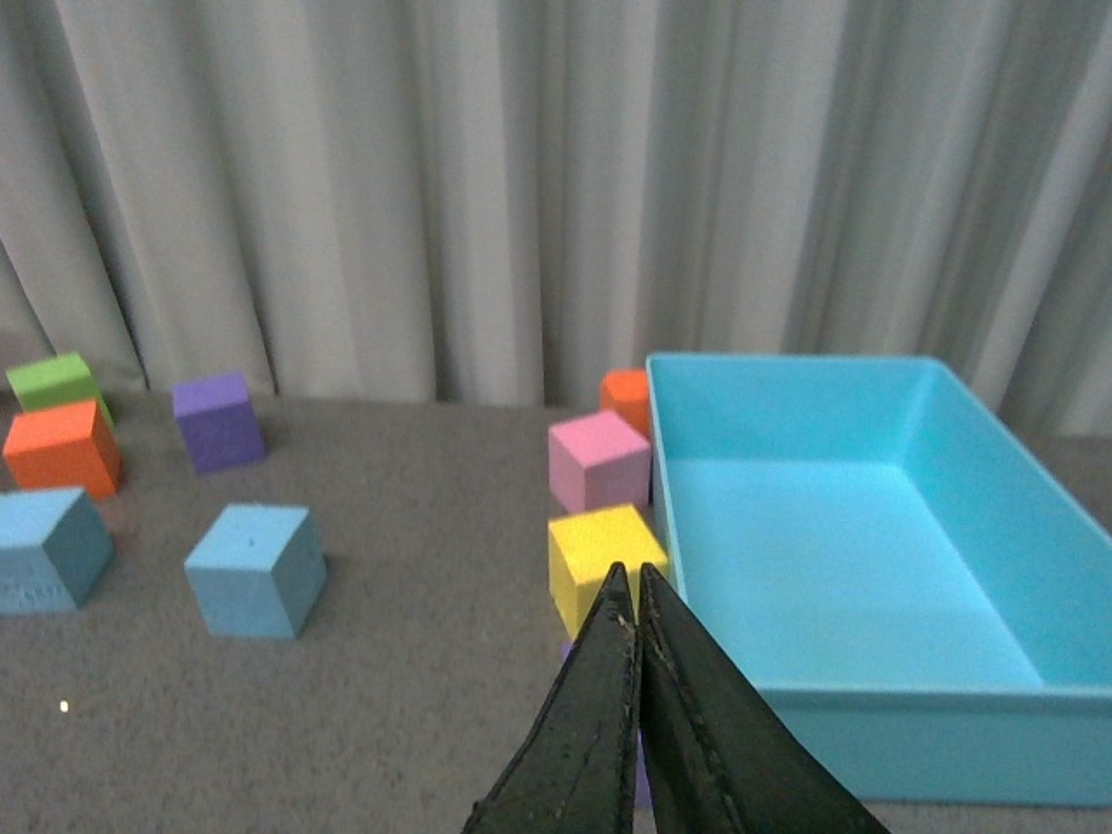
Question: Would you mind estimating how wide the block located at (256, 572) is in cm? Return JSON.
Answer: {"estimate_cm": 9.0}

Question: Report the depth value at the block located at (256, 572). Give it in cm. Return JSON.
Answer: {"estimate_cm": 41.3}

